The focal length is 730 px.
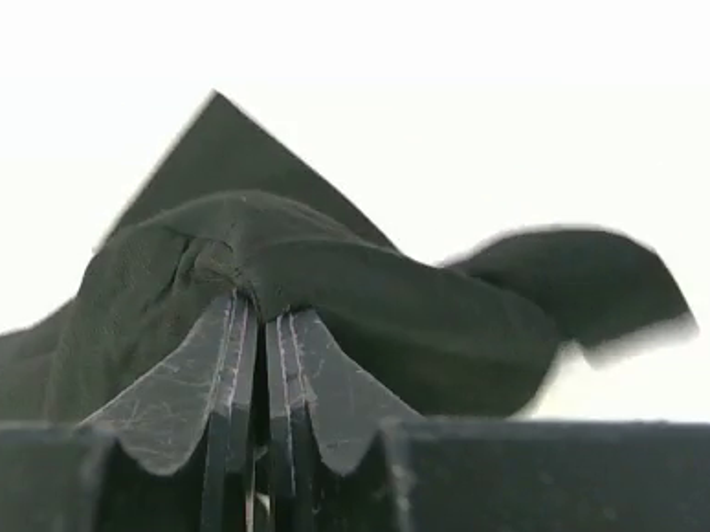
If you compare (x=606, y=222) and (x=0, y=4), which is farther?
(x=0, y=4)

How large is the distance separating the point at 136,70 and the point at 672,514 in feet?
1.996

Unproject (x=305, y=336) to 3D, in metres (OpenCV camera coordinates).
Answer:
(-0.008, 0.011, 0.112)

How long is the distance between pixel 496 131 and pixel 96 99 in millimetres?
342

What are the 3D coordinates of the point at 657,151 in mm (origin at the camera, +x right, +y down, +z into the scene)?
(172, -67, 432)

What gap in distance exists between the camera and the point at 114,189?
1.887 ft

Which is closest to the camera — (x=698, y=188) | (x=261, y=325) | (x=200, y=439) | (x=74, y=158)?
(x=200, y=439)

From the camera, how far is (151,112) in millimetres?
570

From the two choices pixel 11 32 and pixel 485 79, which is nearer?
pixel 485 79

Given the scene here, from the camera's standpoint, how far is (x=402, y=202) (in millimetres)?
484

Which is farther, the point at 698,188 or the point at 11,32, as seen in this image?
the point at 11,32

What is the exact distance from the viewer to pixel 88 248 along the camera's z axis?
0.580 meters

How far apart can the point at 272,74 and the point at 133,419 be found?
483mm

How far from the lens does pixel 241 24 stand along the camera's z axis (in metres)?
0.548

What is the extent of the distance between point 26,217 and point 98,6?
0.655ft

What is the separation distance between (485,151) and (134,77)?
0.302 metres

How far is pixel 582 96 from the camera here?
1.475ft

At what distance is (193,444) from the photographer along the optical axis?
0.069 metres

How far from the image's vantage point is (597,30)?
451 mm

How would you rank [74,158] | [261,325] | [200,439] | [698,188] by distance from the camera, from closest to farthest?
[200,439]
[261,325]
[698,188]
[74,158]

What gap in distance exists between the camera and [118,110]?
58.4cm

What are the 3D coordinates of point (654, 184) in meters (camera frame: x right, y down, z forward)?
(0.169, -0.047, 0.431)
